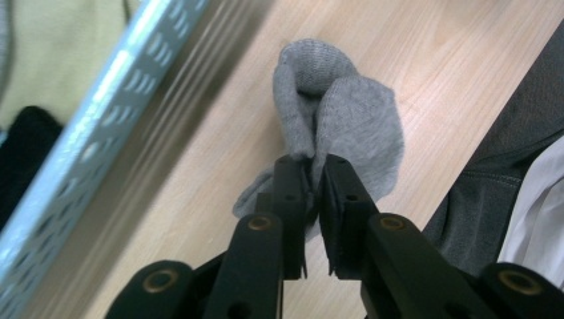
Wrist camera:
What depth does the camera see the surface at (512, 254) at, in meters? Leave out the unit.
0.296
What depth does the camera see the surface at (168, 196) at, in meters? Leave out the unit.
0.162
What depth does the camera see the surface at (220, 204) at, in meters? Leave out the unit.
0.169
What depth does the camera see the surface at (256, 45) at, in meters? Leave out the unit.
0.160
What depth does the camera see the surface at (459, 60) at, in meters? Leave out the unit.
0.191
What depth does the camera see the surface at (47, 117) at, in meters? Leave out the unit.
0.132
